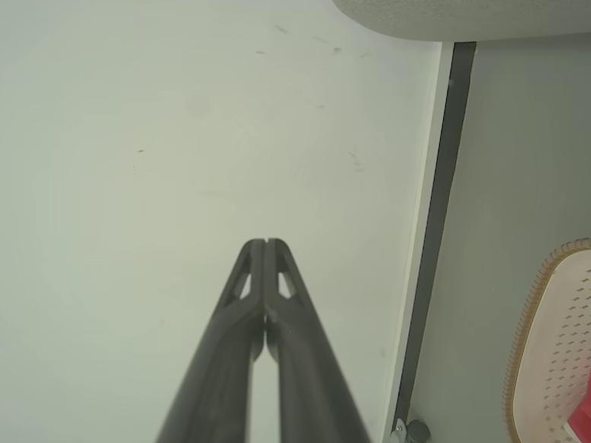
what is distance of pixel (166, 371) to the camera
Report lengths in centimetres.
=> 78.7 cm
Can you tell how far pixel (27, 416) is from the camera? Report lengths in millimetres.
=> 761 mm
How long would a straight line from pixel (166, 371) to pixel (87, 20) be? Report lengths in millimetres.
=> 673 mm
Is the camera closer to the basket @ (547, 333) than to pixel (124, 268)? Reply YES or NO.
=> YES
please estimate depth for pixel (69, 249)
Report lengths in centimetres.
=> 65.5 cm
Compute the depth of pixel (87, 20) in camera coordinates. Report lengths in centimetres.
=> 54.3 cm
